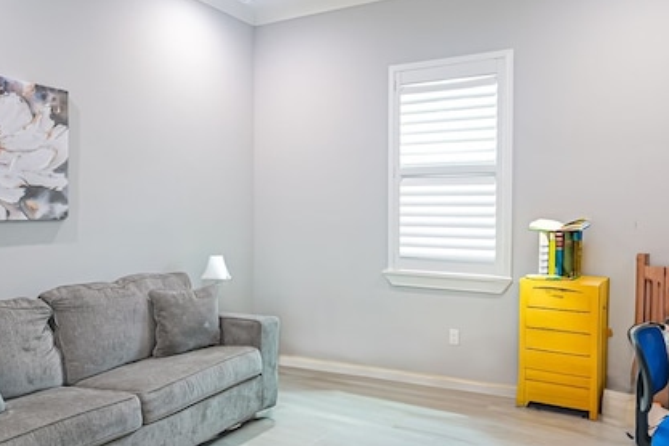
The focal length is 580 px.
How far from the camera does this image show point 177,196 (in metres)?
4.50

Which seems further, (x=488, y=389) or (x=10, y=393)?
(x=488, y=389)

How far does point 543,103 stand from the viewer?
3972mm

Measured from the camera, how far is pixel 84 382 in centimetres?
320

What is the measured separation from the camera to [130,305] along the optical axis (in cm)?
365

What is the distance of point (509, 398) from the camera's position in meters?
4.08

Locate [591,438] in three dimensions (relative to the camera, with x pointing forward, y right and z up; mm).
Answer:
(3355, 1512, -1267)

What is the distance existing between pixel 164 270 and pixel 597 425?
3163mm

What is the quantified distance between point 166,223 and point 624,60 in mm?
3444

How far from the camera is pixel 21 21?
343cm

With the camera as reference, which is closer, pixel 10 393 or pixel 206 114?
pixel 10 393

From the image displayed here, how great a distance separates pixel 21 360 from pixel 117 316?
0.62 meters

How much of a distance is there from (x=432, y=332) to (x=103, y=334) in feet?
7.70

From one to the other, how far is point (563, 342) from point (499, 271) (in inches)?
27.4

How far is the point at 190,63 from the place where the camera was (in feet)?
15.0

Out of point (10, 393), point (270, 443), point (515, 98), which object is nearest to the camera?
point (10, 393)

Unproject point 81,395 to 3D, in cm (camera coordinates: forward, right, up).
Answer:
(288, -122, -83)

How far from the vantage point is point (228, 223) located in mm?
5002

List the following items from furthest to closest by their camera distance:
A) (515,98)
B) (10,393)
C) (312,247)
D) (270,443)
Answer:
(312,247), (515,98), (270,443), (10,393)

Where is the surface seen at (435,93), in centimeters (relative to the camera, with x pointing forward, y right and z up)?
(437, 78, 100)

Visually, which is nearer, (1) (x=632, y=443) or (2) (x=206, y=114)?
(1) (x=632, y=443)

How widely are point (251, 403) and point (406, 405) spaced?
110 cm

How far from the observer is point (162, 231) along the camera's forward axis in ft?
14.4
